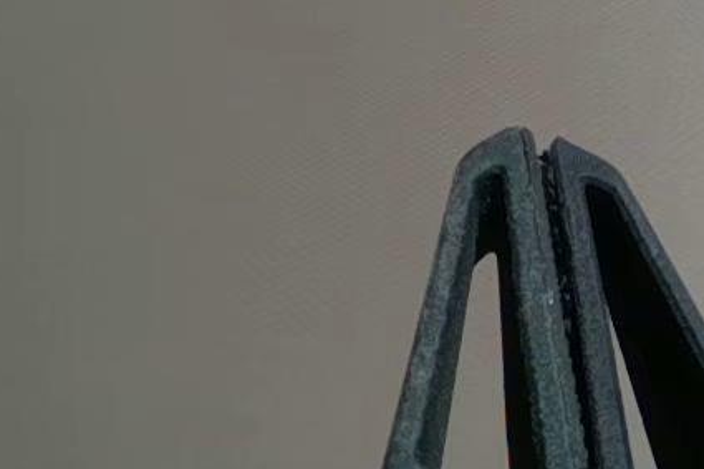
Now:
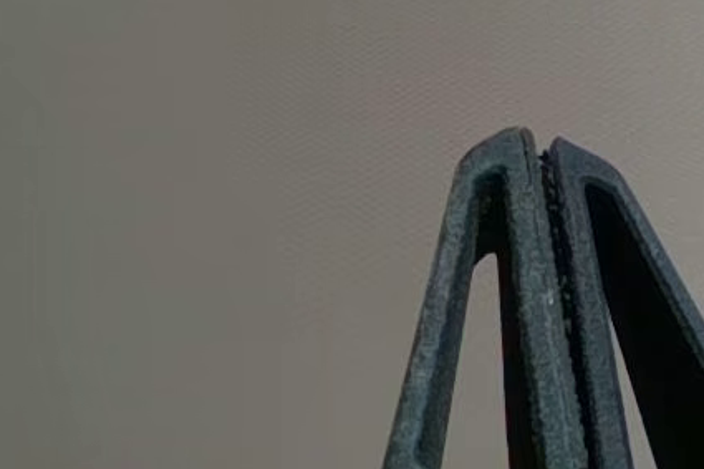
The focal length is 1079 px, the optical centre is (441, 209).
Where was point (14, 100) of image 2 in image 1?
[12, 100]
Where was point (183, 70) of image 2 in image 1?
[181, 71]
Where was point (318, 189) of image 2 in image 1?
[317, 190]
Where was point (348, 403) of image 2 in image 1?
[346, 404]
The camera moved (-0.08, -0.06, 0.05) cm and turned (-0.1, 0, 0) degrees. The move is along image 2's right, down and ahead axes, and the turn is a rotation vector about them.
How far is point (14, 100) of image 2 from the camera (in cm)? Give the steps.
Same point in image 1: (12, 100)
Lens distortion: small
Corrected for the turn = (12, 100) rotated by (0.1, 0, 0) degrees = (12, 98)
Disparity in x = 12 − 14 = -2 px, too small to triangulate
Estimated depth ≈ 44.1 cm
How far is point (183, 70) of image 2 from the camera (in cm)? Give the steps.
Same point in image 1: (181, 71)
Lens distortion: small
Corrected for the turn = (181, 71) rotated by (0.1, 0, 0) degrees = (181, 69)
Disparity in x = 181 − 183 = -2 px, too small to triangulate
Estimated depth ≈ 43.6 cm
